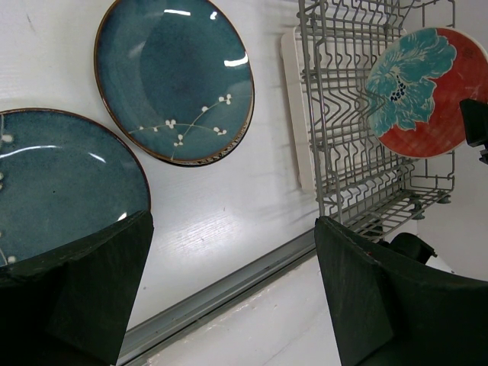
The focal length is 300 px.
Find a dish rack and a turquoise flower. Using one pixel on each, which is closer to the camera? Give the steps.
Dish rack: at (371, 188), depth ≈ 66.2 cm
Turquoise flower: at (422, 55), depth ≈ 50.0 cm
Depths: 50.0 < 66.2
Closer: turquoise flower
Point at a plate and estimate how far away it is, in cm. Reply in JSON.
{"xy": [173, 74], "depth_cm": 38.5}
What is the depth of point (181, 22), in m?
0.379
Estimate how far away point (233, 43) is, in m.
0.417
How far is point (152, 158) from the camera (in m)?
0.394
